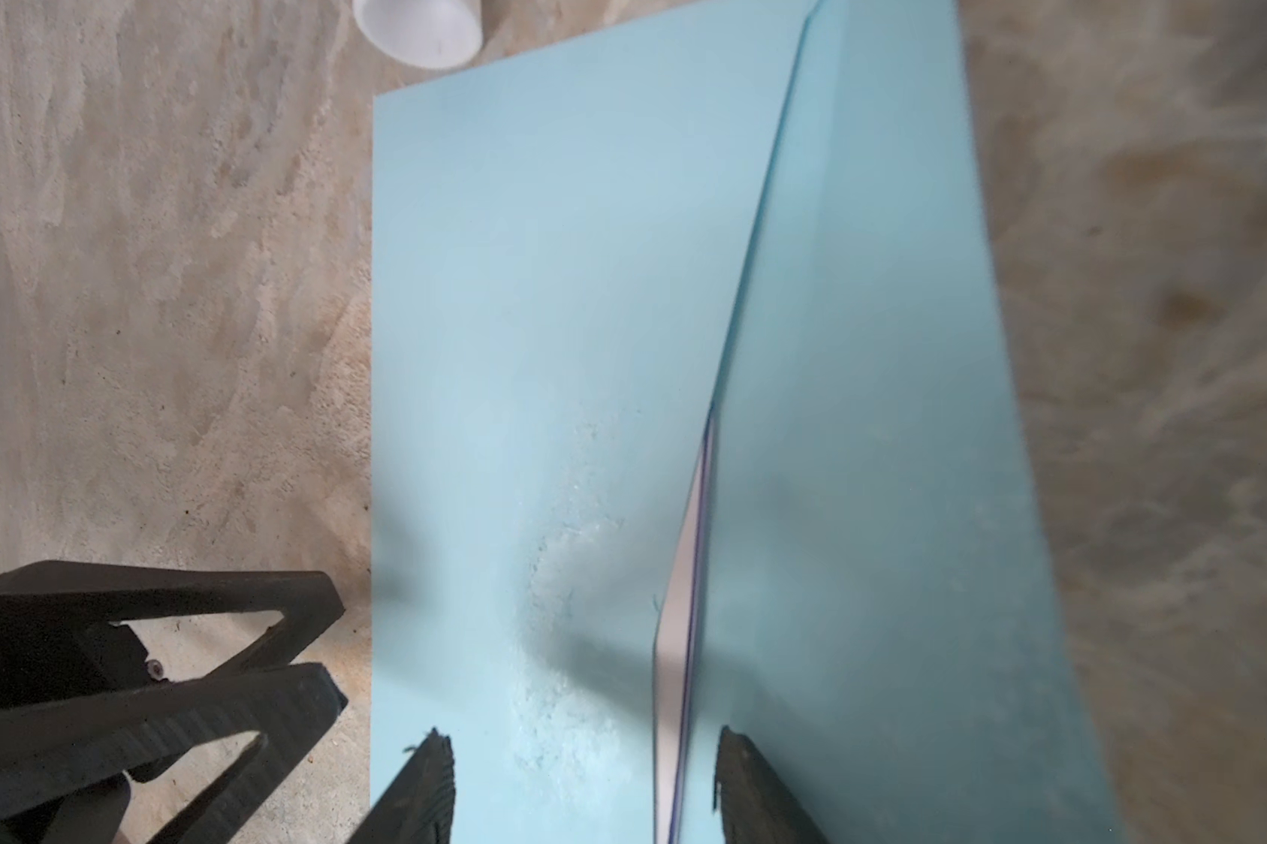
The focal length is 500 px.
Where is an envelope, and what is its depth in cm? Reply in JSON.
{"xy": [677, 205], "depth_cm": 9.4}
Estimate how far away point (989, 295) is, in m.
0.074
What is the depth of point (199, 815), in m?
0.106
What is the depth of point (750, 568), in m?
0.095
